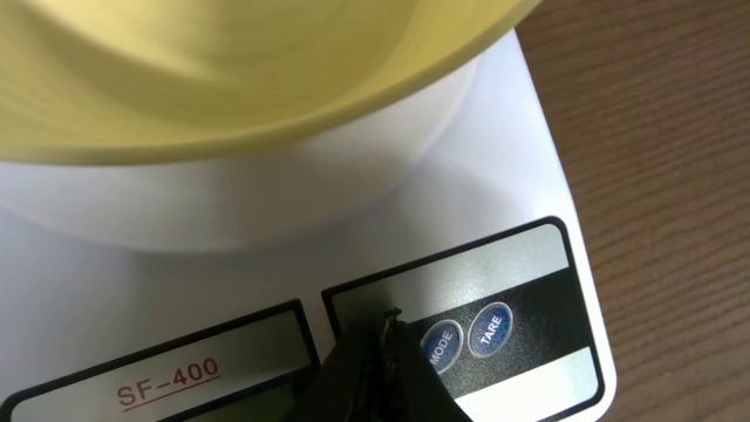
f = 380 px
If the TARE button at [490, 331] were pushed sideways toward the image's middle, would it go left or right? Return JSON. -> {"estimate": "left"}
Which way does the TARE button at [490, 331] travel if it's shoved inward, toward the photo's middle, left or right? Return JSON. -> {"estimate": "left"}
